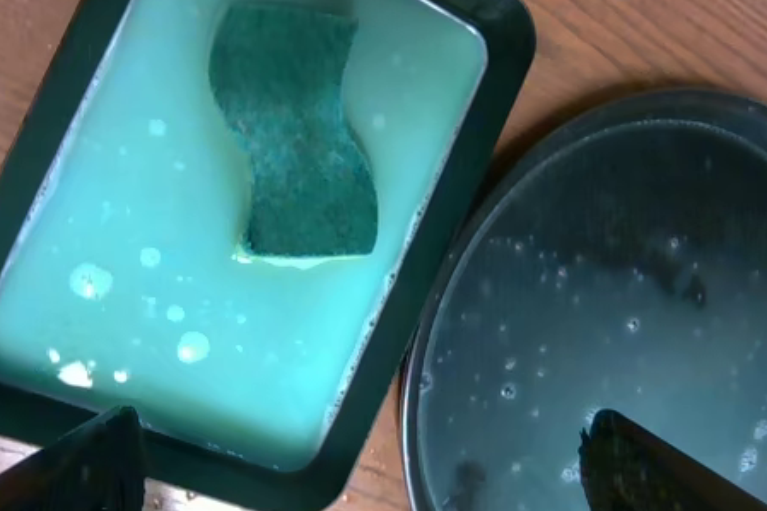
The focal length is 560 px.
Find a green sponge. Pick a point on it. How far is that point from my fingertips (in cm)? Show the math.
Where the fingertips would meet: at (359, 438), depth ≈ 9.5 cm
Green sponge: at (296, 146), depth ≈ 25.2 cm
Ahead = object depth − fingertip depth = 25.2 − 9.5 = 15.7 cm
Right of the fingertips ≈ -3.0 cm
Down from the fingertips ≈ -7.7 cm
Total distance = √(ahead² + right² + down²) = √(15.7² + (-3.0)² + (-7.7)²) = 17.7 cm
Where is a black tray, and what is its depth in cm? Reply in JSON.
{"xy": [634, 310], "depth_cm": 34.2}
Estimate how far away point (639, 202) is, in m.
0.34
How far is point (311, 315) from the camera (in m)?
0.28
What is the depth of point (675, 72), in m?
0.34
